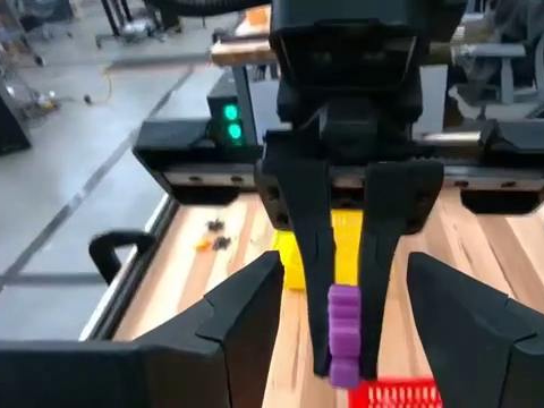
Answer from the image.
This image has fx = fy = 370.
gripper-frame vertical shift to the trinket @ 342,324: 2.3 cm down
